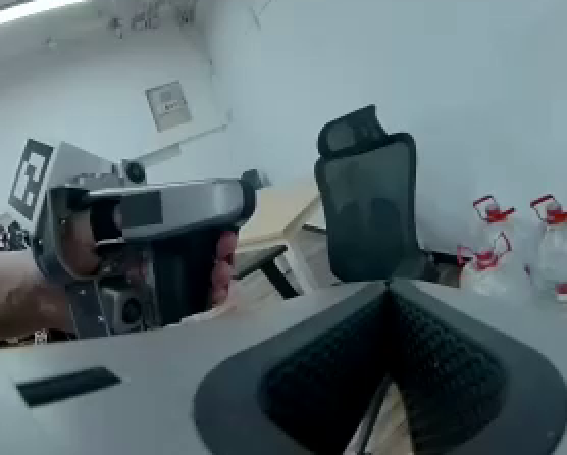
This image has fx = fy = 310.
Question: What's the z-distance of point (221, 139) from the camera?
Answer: ~4.17 meters

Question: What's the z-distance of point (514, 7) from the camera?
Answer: ~0.67 meters

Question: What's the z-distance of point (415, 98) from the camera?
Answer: ~1.31 meters

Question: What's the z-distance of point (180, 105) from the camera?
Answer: ~3.88 meters

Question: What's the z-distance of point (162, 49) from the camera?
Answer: ~3.60 meters

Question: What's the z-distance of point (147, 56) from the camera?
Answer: ~3.57 meters

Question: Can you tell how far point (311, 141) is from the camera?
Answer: ~2.42 meters

